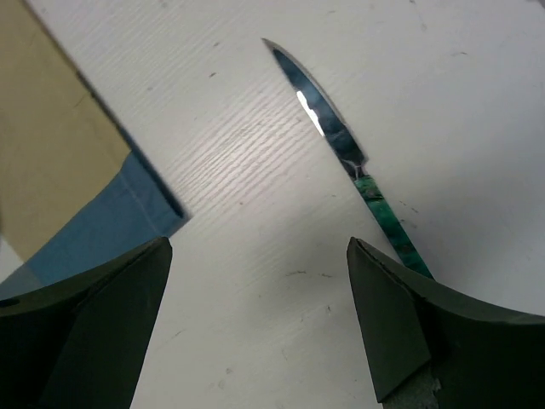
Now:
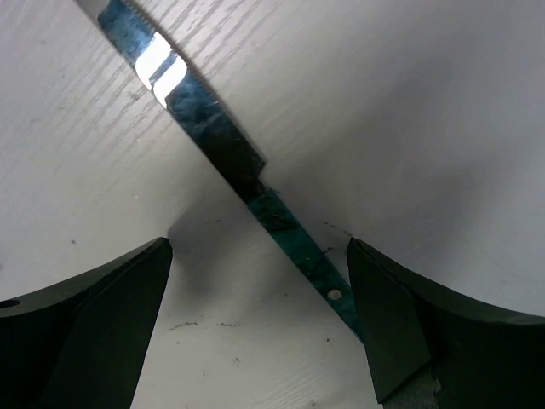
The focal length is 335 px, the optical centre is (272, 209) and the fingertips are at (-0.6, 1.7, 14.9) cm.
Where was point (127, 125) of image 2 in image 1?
[292, 134]
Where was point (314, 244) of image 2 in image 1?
[393, 213]
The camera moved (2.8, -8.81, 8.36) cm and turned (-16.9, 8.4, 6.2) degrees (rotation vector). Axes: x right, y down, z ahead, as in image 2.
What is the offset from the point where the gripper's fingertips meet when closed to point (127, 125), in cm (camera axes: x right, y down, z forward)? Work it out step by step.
Same point in image 1: (292, 134)
Lens distortion: small
Corrected for the turn = (292, 134) rotated by (16.9, -8.4, -6.2) degrees = (227, 20)
Shift in y = 20 - 125 = -105 px
Pixels from centre = 20 - 209 = -189 px
Depth = (focal length * move down - pixels from centre * move ahead) / shift = (335 * (-8.81) - (-189) * 8.36) / (-105) = (-2951.35 - (-1580.04)) / (-105) = -1371.31 / (-105) = 13.1 cm
Right of the camera = (x - centre x) * depth / focal length = (127 - 272) * 13.1 / 335 = -5.7 cm
Down from the camera = (y - centre y) * depth / focal length = (125 - 209) * 13.1 / 335 = -3.3 cm
From the fingertips = (right, down, depth) - fingertips = (-5.7, -3.3, 13.1) - (-0.6, 1.7, 14.9) = (-5.1, -5.0, -1.8) cm
Would closing now pinch that exact spot? no
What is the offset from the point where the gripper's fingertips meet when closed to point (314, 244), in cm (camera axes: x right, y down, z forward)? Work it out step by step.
Same point in image 1: (393, 213)
Lens distortion: small
Corrected for the turn = (393, 213) rotated by (16.9, -8.4, -6.2) degrees = (338, 103)
Shift in y = 103 - 244 = -141 px
Pixels from centre = 103 - 209 = -106 px
Depth = (focal length * move down - pixels from centre * move ahead) / shift = (335 * (-8.81) - (-106) * 8.36) / (-141) = (-2951.35 - (-886.16)) / (-141) = -2065.19 / (-141) = 14.6 cm
Right of the camera = (x - centre x) * depth / focal length = (314 - 272) * 14.6 / 335 = 1.8 cm
Down from the camera = (y - centre y) * depth / focal length = (244 - 209) * 14.6 / 335 = 1.5 cm
From the fingertips = (right, down, depth) - fingertips = (1.8, 1.5, 14.6) - (-0.6, 1.7, 14.9) = (2.4, -0.2, -0.3) cm
Would closing now pinch that exact spot? maybe
